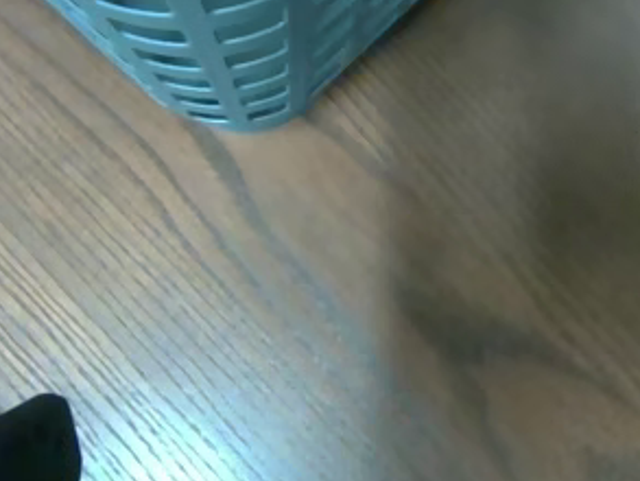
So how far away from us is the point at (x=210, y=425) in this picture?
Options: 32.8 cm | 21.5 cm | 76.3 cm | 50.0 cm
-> 32.8 cm
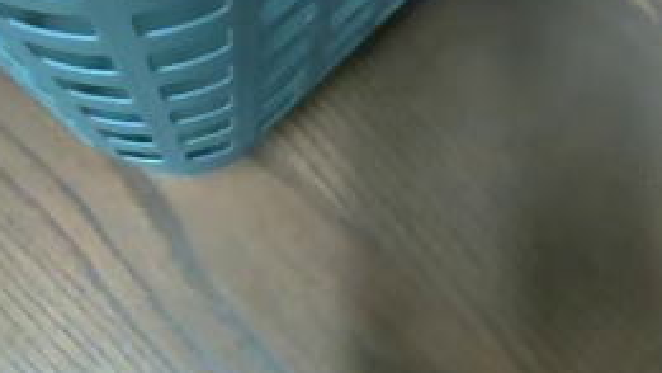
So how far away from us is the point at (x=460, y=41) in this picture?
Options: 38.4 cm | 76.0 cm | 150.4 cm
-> 38.4 cm
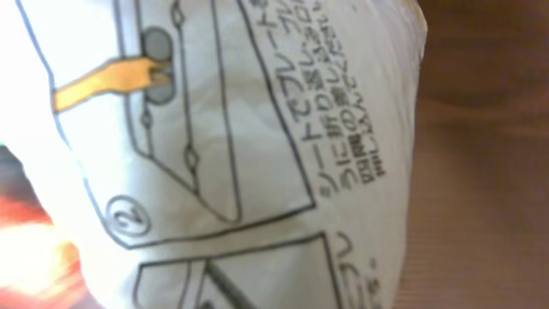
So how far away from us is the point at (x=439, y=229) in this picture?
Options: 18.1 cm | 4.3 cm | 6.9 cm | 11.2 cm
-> 18.1 cm
